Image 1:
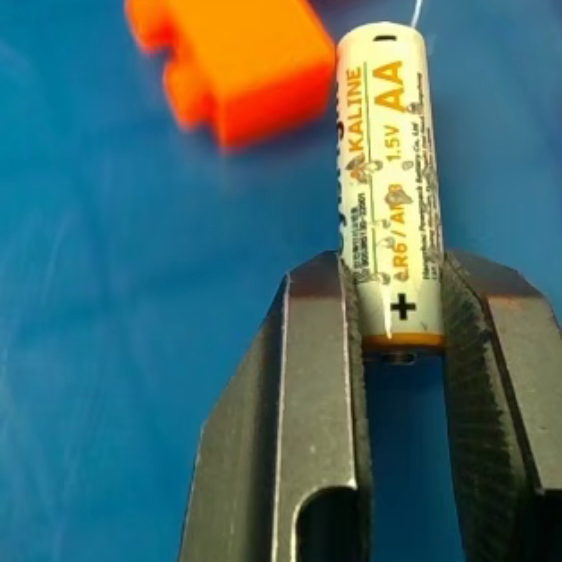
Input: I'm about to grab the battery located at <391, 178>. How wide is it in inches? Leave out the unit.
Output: 0.5
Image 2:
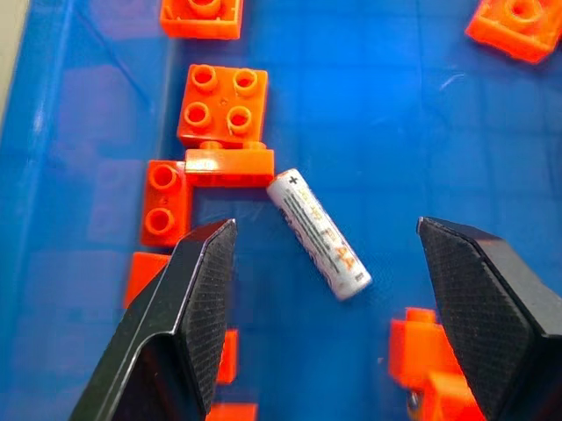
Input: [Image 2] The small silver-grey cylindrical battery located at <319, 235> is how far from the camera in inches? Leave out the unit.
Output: 4.8
